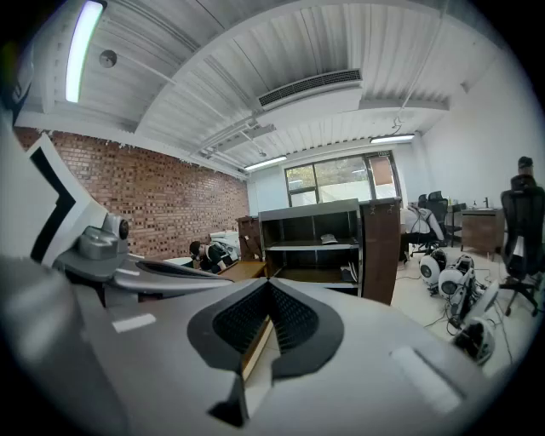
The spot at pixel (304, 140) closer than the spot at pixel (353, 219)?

no

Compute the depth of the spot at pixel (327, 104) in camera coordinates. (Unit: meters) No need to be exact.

1.5

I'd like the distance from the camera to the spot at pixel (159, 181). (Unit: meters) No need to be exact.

1.9

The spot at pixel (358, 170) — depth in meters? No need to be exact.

3.4

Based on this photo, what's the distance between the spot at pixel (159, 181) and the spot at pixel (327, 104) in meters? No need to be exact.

3.1

